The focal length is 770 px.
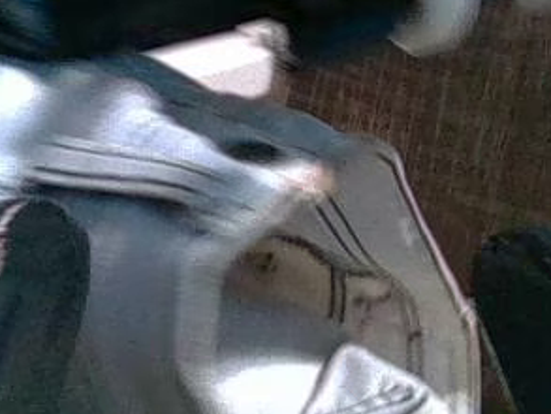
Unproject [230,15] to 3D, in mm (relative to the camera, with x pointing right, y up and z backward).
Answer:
(-11, 44, -177)

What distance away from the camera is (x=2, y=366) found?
0.068 m

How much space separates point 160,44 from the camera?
181 mm

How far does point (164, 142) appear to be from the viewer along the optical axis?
146 mm

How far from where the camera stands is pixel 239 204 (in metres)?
0.141

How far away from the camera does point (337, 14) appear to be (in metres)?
0.171

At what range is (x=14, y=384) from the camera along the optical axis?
0.069 meters

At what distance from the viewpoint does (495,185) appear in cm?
49.0

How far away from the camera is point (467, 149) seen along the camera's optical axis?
0.506 metres

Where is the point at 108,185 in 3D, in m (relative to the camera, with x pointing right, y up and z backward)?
(-0.031, 0.004, -0.140)

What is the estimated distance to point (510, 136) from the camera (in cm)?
48.0
